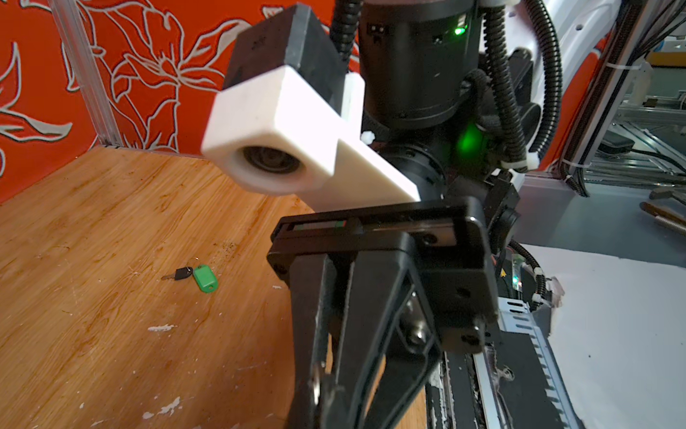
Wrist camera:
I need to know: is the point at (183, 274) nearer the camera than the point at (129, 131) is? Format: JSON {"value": true}
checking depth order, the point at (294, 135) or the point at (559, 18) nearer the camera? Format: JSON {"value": "point at (294, 135)"}
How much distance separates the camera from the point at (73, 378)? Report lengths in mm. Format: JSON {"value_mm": 310}
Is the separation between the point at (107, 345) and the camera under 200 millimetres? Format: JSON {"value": false}
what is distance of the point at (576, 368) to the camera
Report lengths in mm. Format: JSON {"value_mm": 366}
